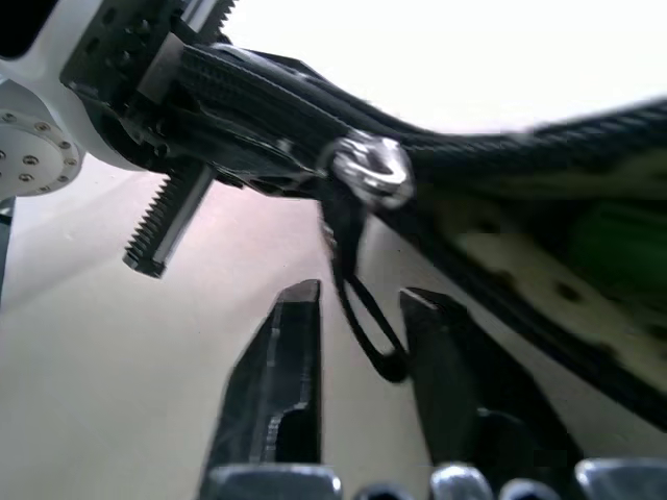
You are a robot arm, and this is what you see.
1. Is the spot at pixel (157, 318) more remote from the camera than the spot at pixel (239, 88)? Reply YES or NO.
YES
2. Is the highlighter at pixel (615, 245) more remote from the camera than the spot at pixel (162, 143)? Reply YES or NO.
NO
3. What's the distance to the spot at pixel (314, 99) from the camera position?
about 82 mm
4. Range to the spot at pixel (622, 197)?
about 70 mm
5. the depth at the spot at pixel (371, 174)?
about 72 mm
